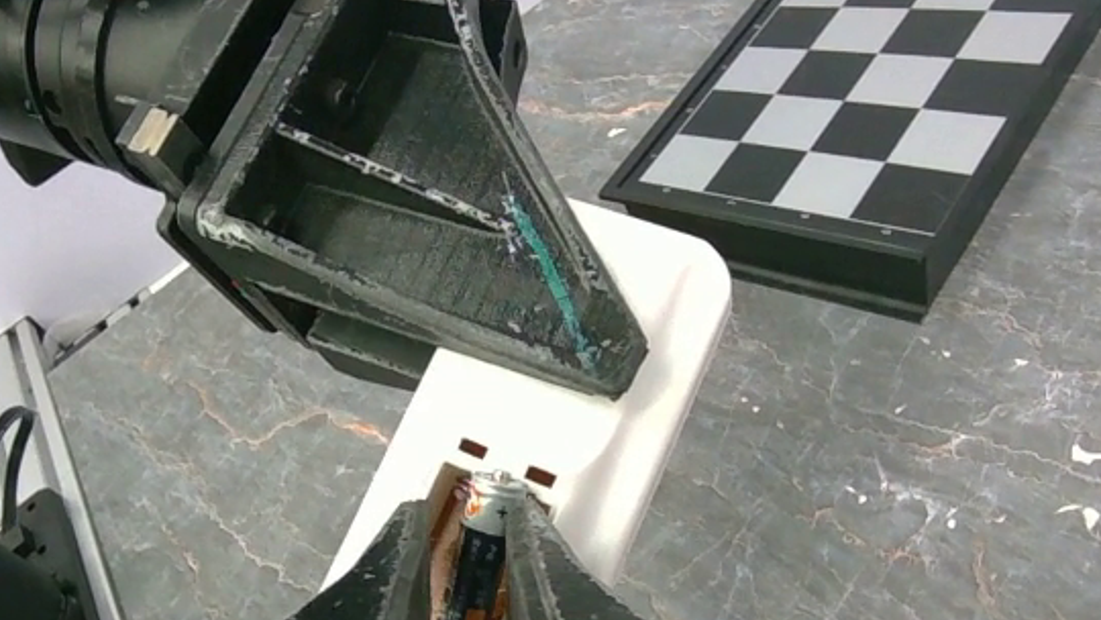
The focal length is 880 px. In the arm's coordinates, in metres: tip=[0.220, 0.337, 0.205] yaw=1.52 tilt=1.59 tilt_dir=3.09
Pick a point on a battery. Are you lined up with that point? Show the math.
Battery: at (465, 608)
Spot straight below the gripper: (476, 525)
Offset right in the picture ≈ -0.004 m
Offset up in the picture ≈ -0.011 m
Picture right, in the arm's axes = (cos(yaw), sin(yaw)) = (cos(1.52), sin(1.52)) = (0.051, 0.999)
Picture up, in the arm's axes = (-sin(yaw), cos(yaw)) = (-0.999, 0.051)
Move = offset right * picture right + offset up * picture up = -0.004 * (0.051, 0.999) + (-0.011) * (-0.999, 0.051) = (0.011, -0.005) m
New position = tip + move = (0.220, 0.337) + (0.011, -0.005) = (0.231, 0.332) m
Length of the move = sqrt(0.011^2 + (-0.005)^2) = 0.012 m
Lined up (within 0.02 m)? 0.012 < 0.02, so yes
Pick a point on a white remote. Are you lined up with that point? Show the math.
White remote: at (649, 384)
Spot straight below the gripper: (476, 525)
Offset right in the picture ≈ 0.033 m
Offset up in the picture ≈ 0.025 m
Picture right, in the arm's axes = (cos(yaw), sin(yaw)) = (cos(1.52), sin(1.52)) = (0.051, 0.999)
Picture up, in the arm's axes = (-sin(yaw), cos(yaw)) = (-0.999, 0.051)
Move = offset right * picture right + offset up * picture up = 0.033 * (0.051, 0.999) + 0.025 * (-0.999, 0.051) = (-0.023, 0.034) m
New position = tip + move = (0.220, 0.337) + (-0.023, 0.034) = (0.197, 0.371) m
Length of the move = sqrt((-0.023)^2 + 0.034^2) = 0.041 m
Lined up (within 0.02 m)? 0.041 >= 0.02, so no
